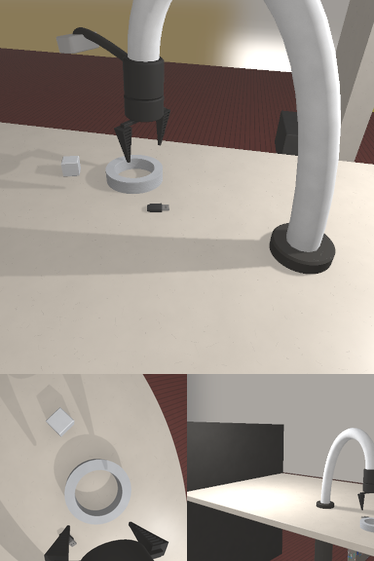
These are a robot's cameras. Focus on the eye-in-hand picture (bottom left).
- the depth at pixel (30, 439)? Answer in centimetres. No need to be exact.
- 21 centimetres
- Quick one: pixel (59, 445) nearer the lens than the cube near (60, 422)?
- no
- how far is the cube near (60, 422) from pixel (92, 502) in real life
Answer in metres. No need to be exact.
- 0.14 metres
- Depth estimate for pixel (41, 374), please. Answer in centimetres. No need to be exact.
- 20 centimetres
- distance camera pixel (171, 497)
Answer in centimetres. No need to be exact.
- 26 centimetres
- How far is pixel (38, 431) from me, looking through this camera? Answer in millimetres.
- 211 millimetres
